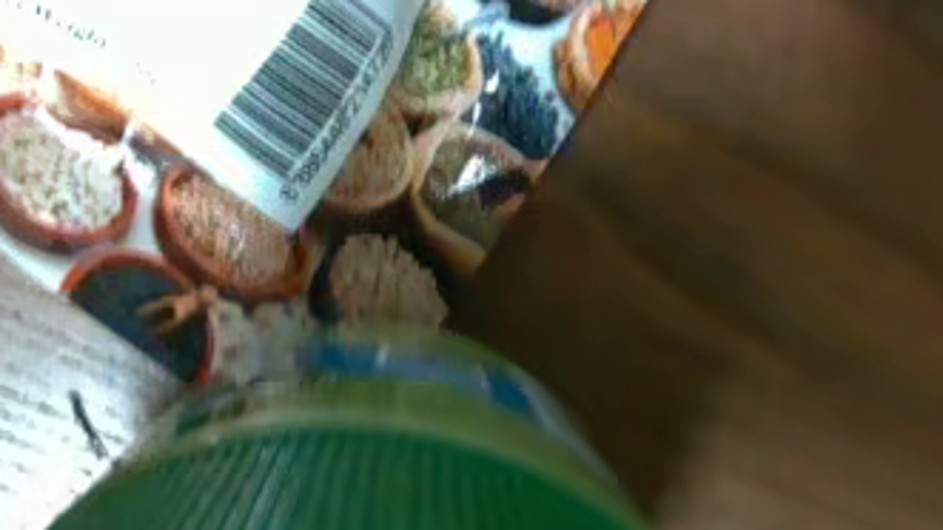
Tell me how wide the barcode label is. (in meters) Maybe 0.013 metres.
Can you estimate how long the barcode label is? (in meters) That's around 0.022 metres.
